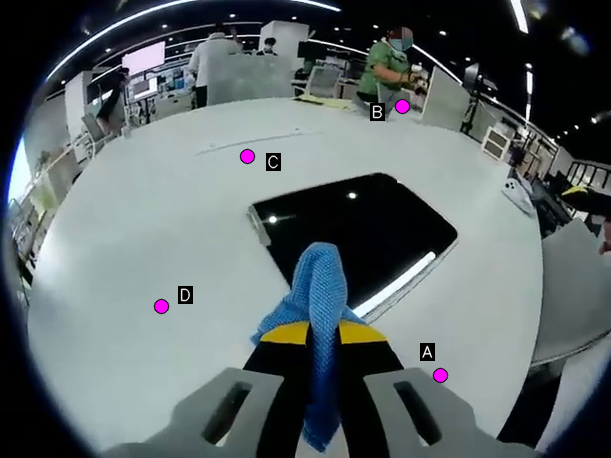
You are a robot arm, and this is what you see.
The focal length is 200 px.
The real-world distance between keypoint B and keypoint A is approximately 70 inches.
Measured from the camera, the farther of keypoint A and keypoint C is keypoint C.
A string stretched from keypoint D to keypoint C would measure 11 inches.
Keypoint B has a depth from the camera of 52 inches.
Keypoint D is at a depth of 5 inches.
